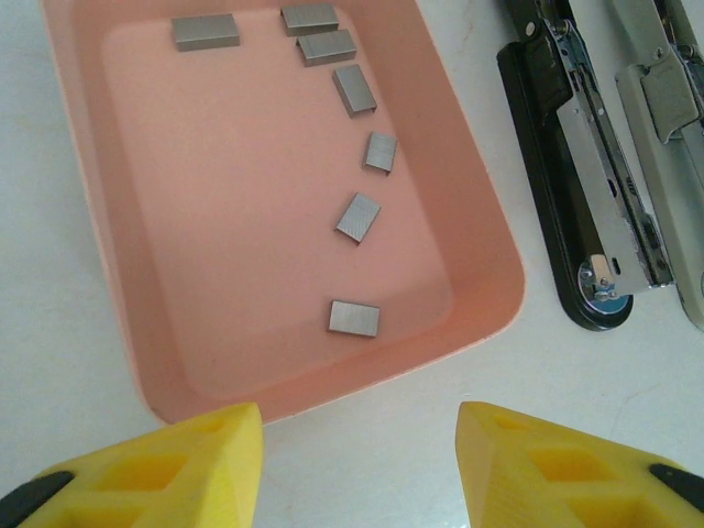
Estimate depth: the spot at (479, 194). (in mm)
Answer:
Close to 163 mm.
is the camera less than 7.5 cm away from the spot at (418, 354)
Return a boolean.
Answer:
False
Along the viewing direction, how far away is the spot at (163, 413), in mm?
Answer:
Roughly 120 mm.
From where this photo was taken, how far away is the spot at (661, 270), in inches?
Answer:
The depth is 7.0 in.
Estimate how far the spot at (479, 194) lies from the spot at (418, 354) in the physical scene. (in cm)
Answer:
Around 6.4 cm, point to point.
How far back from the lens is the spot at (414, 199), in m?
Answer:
0.197 m or so.
